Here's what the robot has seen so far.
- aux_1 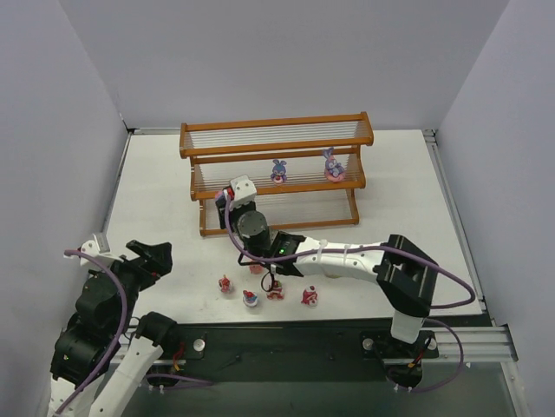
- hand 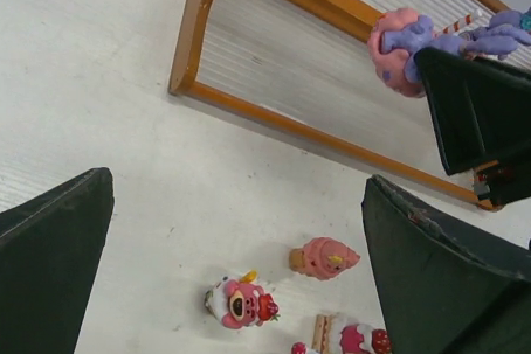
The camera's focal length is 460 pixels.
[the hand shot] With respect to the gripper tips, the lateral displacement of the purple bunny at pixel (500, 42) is 23.0 cm right.
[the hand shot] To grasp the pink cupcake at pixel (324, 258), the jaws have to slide right.
